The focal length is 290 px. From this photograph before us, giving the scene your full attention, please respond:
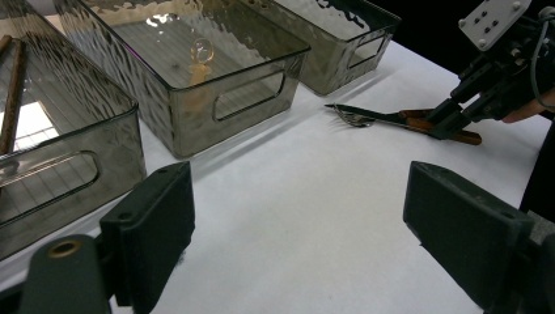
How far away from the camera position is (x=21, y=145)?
0.738 ft

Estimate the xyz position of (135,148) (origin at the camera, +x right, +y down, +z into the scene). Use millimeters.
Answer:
(-98, -6, 195)

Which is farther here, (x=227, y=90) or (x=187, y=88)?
(x=227, y=90)

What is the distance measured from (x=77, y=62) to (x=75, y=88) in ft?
0.159

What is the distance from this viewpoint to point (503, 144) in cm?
37.2

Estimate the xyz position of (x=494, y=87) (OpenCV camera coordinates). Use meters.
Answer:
(0.223, -0.072, 0.290)

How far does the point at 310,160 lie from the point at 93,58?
252mm

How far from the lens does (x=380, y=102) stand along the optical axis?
1.251ft

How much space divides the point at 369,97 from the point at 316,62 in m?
0.096

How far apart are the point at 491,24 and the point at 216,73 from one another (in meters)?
0.286

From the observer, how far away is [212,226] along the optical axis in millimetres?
215

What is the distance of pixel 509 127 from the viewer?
1.338 ft

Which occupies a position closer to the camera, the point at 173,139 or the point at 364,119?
the point at 173,139

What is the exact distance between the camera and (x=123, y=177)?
0.668 feet

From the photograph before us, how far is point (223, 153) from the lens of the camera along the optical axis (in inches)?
10.48

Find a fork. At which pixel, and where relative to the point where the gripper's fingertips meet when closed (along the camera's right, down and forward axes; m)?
(356, 118), offset (0.085, -0.054, 0.228)

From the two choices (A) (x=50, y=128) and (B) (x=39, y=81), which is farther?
(B) (x=39, y=81)

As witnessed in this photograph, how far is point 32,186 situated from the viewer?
204 millimetres
